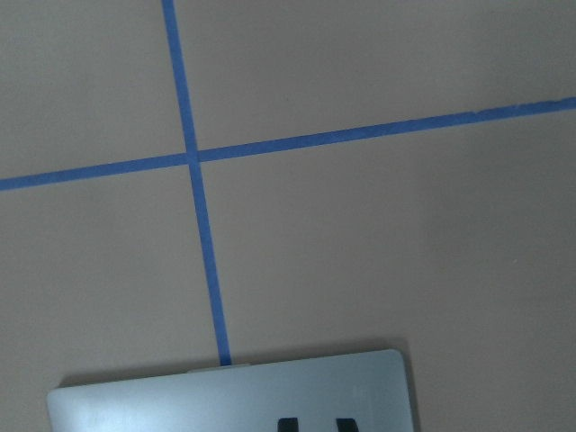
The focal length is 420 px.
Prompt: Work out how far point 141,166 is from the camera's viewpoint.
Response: 34.8 centimeters

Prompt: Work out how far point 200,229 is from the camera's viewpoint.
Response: 34.9 centimeters

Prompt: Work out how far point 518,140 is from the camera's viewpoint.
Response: 33.3 centimeters

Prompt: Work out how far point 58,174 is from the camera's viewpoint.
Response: 35.2 centimeters

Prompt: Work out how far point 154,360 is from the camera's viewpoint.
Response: 35.7 centimeters

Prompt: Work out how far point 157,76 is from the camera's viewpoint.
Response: 34.4 centimeters

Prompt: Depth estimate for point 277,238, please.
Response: 34.6 centimeters

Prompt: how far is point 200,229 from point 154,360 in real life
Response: 11.9 centimeters

